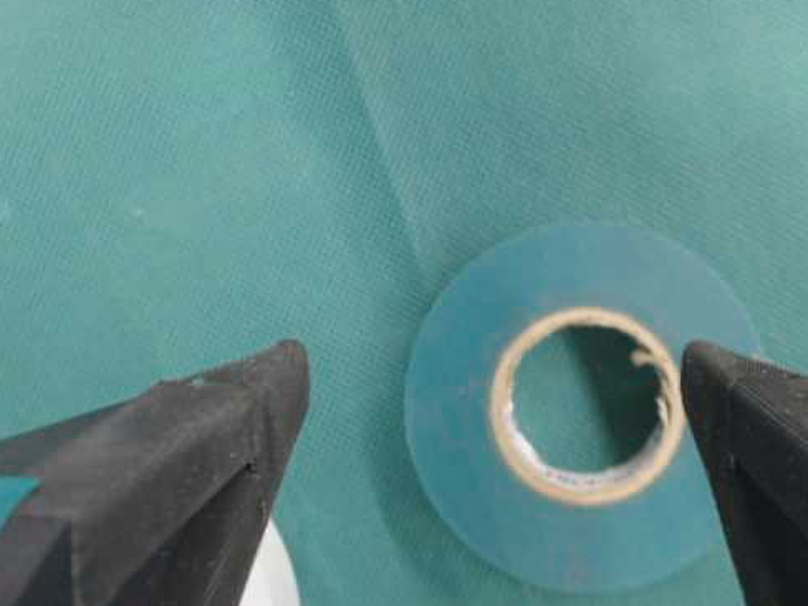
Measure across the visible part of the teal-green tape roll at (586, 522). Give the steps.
Actual size: about 7.7 cm
Edges: (536, 585), (610, 226)
Size in the image = sqrt((610 - 536)^2 + (585 - 226)^2) = 367 px
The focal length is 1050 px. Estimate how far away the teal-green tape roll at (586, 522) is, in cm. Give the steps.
Distance = focal length * actual size / size in the image = 1050 * 7.7 / 367 = 22.0 cm
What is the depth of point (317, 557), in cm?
23.1
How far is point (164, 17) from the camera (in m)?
0.238
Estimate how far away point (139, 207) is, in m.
0.238
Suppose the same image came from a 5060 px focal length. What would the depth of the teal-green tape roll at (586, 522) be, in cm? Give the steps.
Distance = focal length * actual size / size in the image = 5060 * 7.7 / 367 = 106.2 cm
